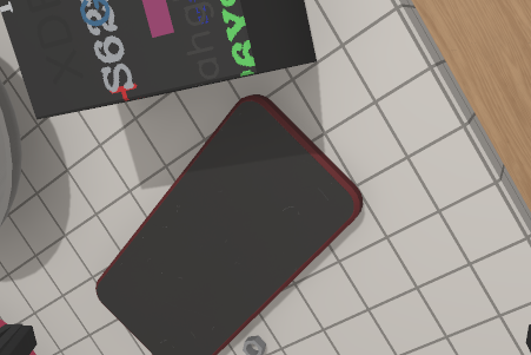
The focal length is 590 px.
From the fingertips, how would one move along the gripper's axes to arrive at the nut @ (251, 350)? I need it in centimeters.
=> 3.2 left, 11.5 down, 14.1 forward
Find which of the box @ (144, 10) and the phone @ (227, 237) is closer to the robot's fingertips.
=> box
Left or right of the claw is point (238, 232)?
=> left
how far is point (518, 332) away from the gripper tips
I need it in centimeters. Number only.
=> 16.0
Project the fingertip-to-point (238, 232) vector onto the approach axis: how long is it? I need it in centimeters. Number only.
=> 14.3
